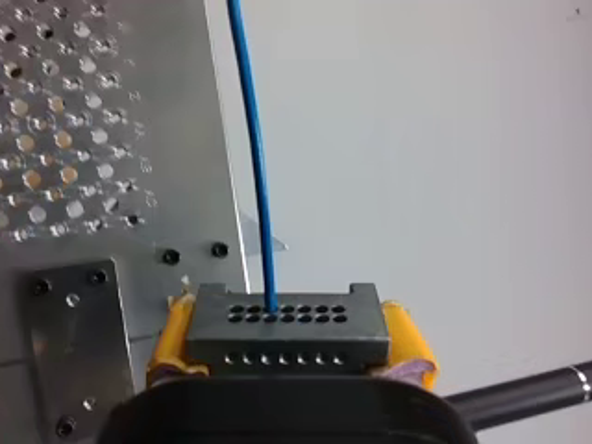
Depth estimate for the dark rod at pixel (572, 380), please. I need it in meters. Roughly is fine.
Roughly 0.44 m

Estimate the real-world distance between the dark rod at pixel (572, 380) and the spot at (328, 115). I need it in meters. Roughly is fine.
Roughly 0.28 m

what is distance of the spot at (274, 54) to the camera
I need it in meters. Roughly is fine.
Roughly 0.36 m

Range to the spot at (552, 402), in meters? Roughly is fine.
Roughly 0.43 m

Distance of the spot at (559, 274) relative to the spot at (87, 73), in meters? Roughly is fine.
Roughly 0.37 m

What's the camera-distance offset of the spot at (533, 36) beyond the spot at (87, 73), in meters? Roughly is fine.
Roughly 0.10 m

